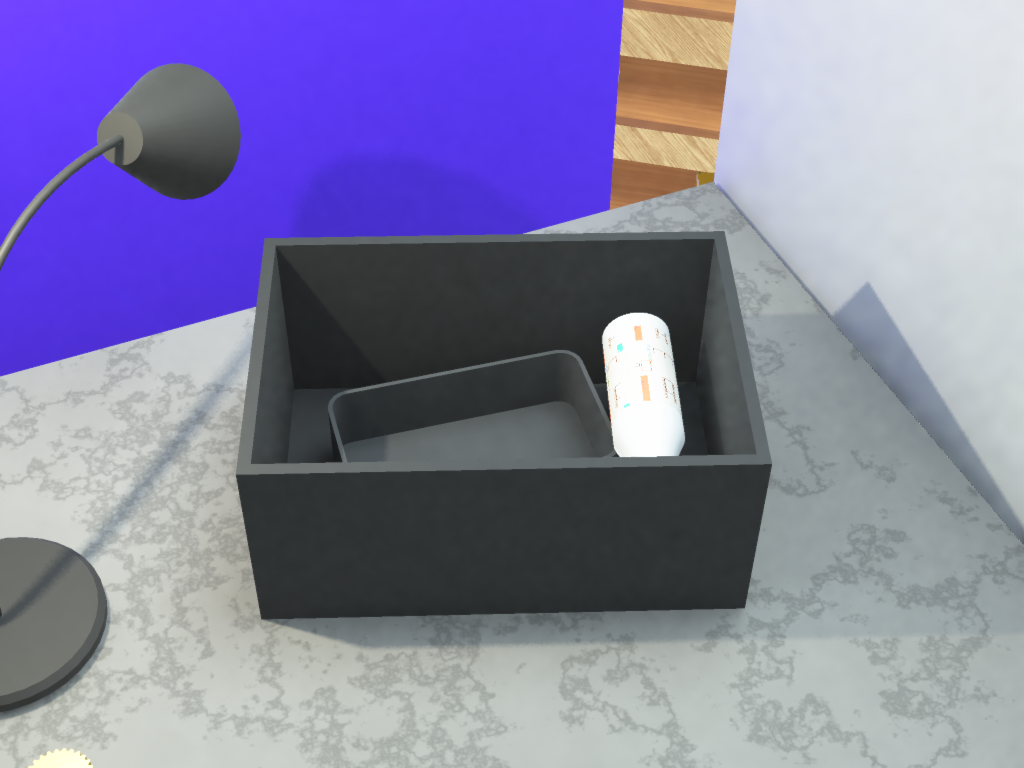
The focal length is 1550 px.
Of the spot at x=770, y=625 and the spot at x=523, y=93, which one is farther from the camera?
The spot at x=523, y=93.
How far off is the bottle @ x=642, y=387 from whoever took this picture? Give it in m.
1.24 m.
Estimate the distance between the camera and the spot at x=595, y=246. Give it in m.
1.28 m.
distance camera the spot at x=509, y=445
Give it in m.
1.34 m.
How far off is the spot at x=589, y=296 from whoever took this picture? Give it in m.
1.32 m.
